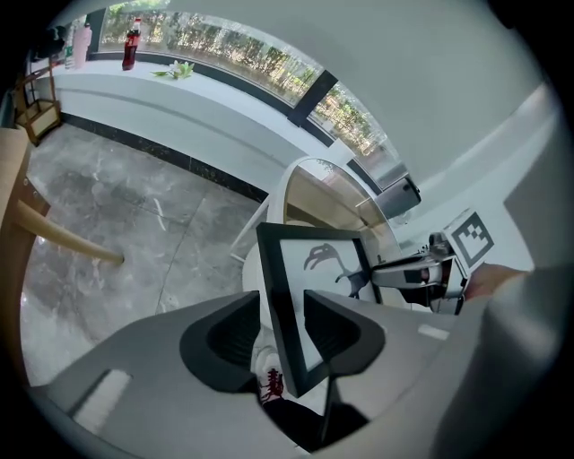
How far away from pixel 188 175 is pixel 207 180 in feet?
0.336

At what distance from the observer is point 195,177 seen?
1.950 ft

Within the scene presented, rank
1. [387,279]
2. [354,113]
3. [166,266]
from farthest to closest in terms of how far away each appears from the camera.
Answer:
[354,113] → [166,266] → [387,279]

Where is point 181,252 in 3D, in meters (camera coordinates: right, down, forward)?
(-0.403, 0.099, 0.447)

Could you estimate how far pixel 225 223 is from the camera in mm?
602

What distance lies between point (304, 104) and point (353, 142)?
46.8cm

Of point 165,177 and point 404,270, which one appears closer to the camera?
point 404,270

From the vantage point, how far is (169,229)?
1.465 feet

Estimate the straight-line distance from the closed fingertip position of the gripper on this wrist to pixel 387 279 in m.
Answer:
0.163

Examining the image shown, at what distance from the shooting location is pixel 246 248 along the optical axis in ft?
1.959

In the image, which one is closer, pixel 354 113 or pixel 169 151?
pixel 169 151

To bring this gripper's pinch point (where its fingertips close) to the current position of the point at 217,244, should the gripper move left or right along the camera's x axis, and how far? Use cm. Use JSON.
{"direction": "left", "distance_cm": 29.8}

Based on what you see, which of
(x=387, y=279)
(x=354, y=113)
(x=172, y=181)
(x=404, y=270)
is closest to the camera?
(x=404, y=270)

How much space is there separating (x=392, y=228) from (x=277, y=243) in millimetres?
1058

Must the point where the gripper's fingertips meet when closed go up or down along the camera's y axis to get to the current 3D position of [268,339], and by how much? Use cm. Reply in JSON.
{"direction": "down", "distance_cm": 40.7}

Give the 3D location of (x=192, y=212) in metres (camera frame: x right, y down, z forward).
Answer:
(-0.412, -0.067, 0.530)

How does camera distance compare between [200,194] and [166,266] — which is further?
[200,194]

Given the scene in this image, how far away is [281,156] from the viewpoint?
49.7cm

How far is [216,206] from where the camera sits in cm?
60.8

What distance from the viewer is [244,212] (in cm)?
68.3

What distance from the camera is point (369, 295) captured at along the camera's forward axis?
0.175 metres

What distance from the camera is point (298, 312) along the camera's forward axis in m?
0.103

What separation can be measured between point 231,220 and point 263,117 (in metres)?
0.466

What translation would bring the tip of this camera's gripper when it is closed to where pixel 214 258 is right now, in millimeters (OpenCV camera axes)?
(-298, 77, 403)

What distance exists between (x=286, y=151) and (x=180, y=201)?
20.00 inches

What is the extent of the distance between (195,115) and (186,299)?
0.680m

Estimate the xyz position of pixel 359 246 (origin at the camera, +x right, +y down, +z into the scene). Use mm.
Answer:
(122, 33, 205)
